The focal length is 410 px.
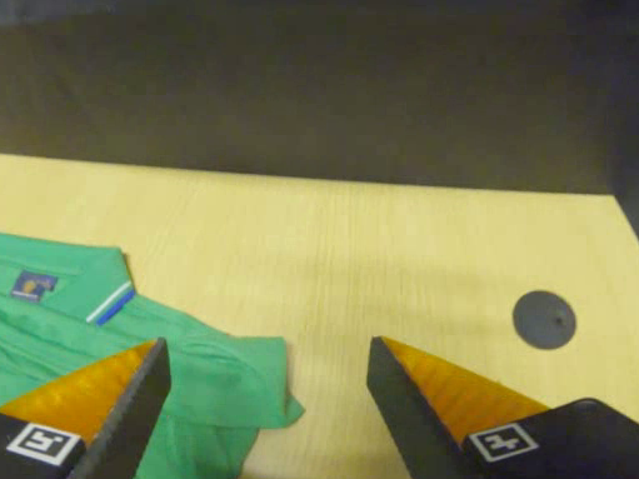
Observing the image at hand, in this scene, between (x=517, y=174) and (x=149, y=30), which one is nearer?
(x=149, y=30)

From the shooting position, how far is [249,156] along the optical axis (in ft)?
1.055

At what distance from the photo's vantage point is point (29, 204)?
0.988ft

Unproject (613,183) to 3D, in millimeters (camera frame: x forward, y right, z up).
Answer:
(316, 293, 46)

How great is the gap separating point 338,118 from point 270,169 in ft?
0.292

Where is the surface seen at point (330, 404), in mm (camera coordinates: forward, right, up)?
(215, 9, -109)

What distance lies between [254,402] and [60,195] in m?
0.268

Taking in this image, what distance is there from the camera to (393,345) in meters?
0.142

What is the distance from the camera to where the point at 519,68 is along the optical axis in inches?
8.43

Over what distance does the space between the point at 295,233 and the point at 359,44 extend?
0.523 ft

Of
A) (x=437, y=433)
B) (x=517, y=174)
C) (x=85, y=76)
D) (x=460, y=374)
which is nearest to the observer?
(x=437, y=433)

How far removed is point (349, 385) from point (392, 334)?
0.047 meters

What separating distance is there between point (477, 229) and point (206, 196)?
0.224 m

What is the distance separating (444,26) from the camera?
193 millimetres

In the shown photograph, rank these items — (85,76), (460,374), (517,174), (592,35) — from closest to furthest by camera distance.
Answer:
1. (460,374)
2. (592,35)
3. (85,76)
4. (517,174)

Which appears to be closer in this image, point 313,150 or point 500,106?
point 500,106

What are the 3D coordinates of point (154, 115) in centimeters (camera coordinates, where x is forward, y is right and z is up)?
(27.9, -12.7, 10.7)

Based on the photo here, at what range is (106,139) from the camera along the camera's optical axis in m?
0.310

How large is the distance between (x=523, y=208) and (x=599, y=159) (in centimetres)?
9.0

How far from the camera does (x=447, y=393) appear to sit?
10.9cm

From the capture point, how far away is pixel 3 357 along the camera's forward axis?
195mm

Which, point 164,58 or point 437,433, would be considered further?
point 164,58

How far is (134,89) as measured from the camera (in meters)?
0.252
